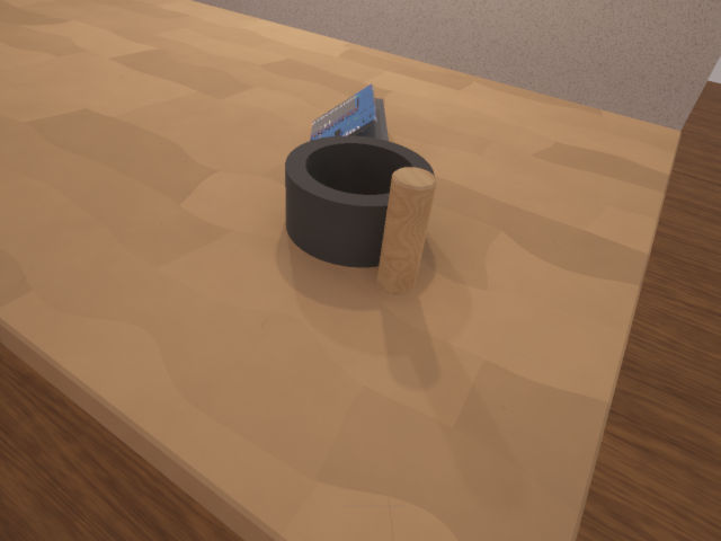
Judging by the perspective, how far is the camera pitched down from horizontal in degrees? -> 39
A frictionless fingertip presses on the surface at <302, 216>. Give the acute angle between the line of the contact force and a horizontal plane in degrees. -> 0
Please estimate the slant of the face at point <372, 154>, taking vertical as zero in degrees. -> 0
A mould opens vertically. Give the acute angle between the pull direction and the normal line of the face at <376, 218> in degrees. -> 90
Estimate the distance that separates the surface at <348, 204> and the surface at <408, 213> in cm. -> 4
